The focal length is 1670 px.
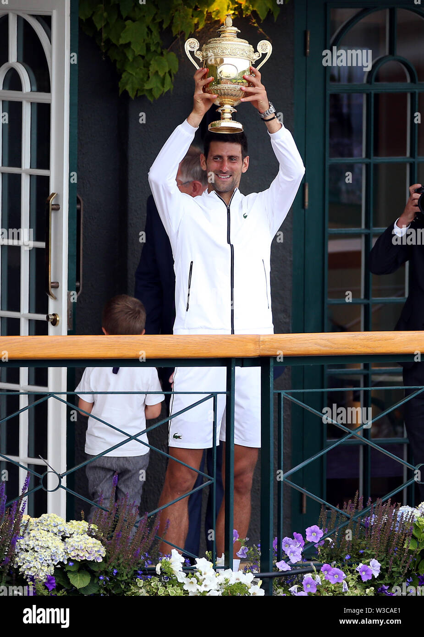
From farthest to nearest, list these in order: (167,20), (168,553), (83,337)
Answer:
(167,20), (168,553), (83,337)

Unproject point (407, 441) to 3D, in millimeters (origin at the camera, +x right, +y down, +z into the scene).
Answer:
(1103, 694, 9437)

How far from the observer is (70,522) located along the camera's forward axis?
5.42 metres

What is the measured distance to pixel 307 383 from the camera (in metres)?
9.20

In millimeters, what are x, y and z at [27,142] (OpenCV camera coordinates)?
(-875, -835, 7949)

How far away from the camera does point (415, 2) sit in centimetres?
904

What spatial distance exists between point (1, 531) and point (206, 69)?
2.34 m

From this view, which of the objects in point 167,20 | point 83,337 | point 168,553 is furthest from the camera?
point 167,20

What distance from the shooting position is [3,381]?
8336 millimetres

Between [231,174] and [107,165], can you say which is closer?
[231,174]

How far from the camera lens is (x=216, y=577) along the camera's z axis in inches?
206

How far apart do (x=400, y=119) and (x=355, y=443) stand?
1816mm

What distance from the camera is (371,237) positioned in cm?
939

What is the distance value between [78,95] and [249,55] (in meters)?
2.33

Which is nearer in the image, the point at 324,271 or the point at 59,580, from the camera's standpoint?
the point at 59,580

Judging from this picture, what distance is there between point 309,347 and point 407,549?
2.71 ft

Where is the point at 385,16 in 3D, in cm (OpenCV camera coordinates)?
(94, -165, 912)

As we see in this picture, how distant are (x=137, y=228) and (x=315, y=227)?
101 cm

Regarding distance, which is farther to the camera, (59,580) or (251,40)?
(251,40)

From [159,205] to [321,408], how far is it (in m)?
2.57

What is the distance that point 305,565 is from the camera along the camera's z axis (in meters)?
5.64

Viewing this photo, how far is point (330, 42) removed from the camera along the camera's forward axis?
904 cm

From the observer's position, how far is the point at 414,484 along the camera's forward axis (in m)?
8.77
